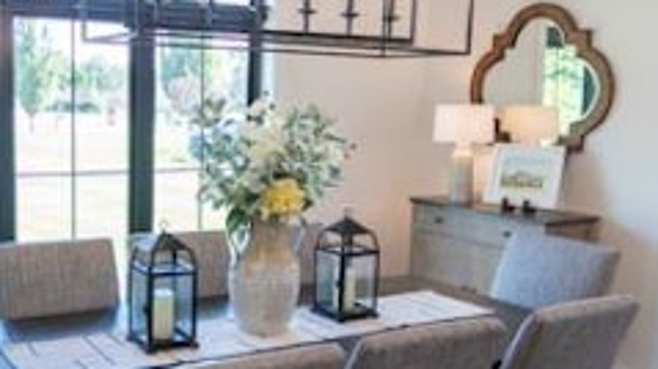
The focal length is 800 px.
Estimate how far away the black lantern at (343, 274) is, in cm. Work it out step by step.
Edges: (346, 213), (344, 321)
True span ≈ 38.3 cm
Span in pixels = √((346 - 344)² + (321 - 213)²) = 108 px
Depth = focal length · true span / span in pixels = 800 · 38.3 / 108 = 283.7 cm
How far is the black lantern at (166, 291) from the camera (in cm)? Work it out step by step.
Edges: (161, 231), (161, 350)
True span ≈ 36.9 cm
Span in pixels = 350 - 231 = 119 px
Depth = focal length · true span / span in pixels = 800 · 36.9 / 119 = 248.1 cm
